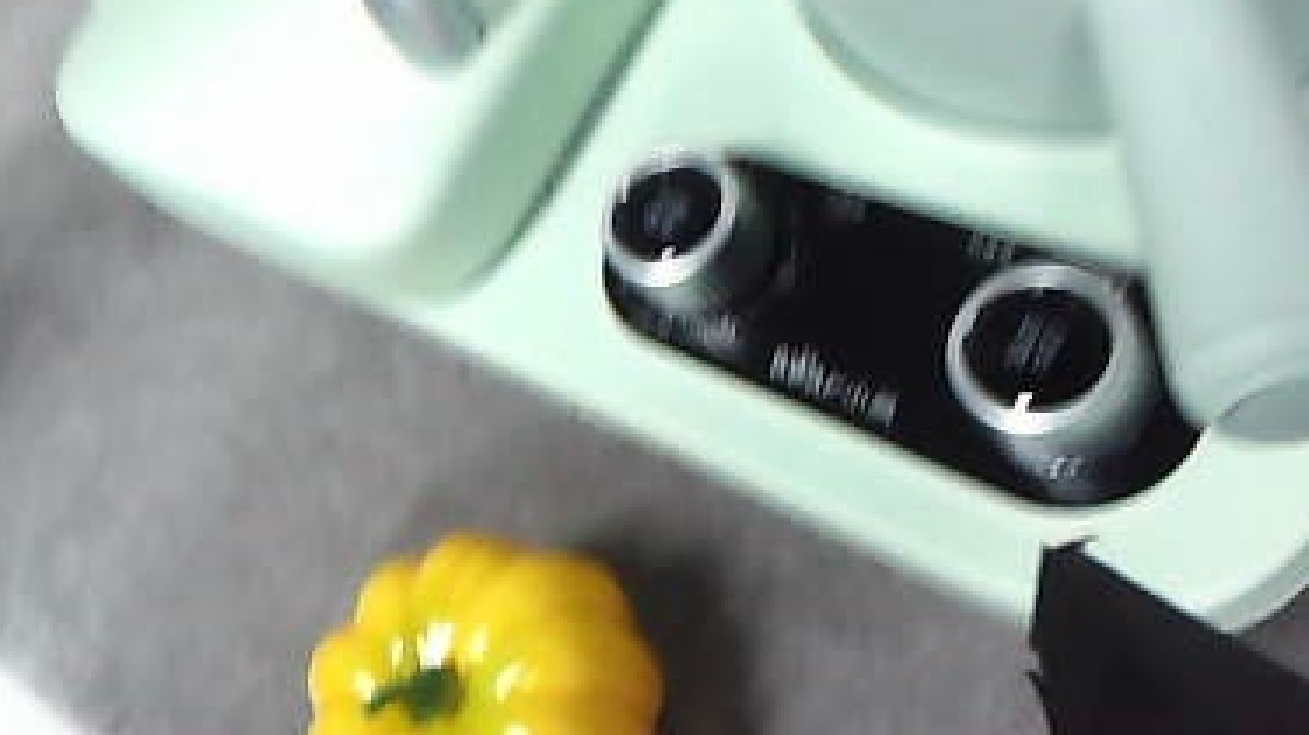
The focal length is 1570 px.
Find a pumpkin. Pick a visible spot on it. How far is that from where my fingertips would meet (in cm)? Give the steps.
Where the fingertips would meet: at (495, 605), depth ≈ 12.3 cm
Pumpkin: at (484, 722), depth ≈ 33.6 cm
Ahead = object depth - fingertip depth = 33.6 - 12.3 = 21.3 cm
Right of the fingertips ≈ -0.1 cm
Down from the fingertips ≈ 7.6 cm
Distance = √(ahead² + right² + down²) = √(21.3² + (-0.1)² + 7.6²) = 22.6 cm
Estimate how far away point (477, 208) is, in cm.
37.1
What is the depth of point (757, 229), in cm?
33.3
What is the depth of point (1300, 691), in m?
0.097
